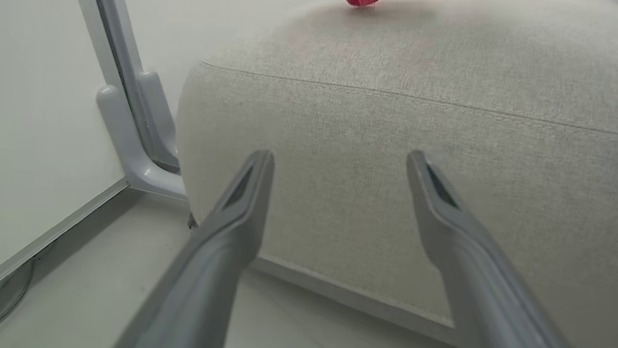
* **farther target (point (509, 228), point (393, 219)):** point (393, 219)
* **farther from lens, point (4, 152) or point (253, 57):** point (4, 152)
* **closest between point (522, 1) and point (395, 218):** point (395, 218)
